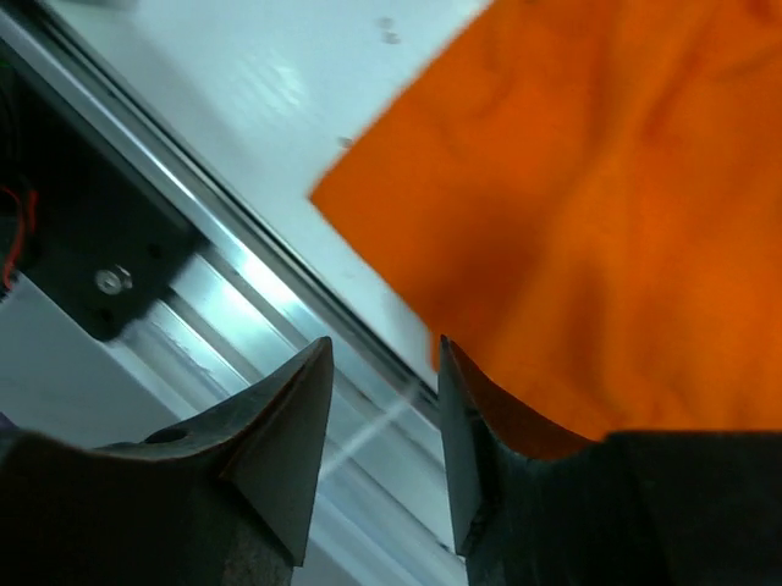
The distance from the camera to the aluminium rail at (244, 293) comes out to 20.2 cm.
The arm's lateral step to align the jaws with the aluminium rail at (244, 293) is 6.1 cm to the left.
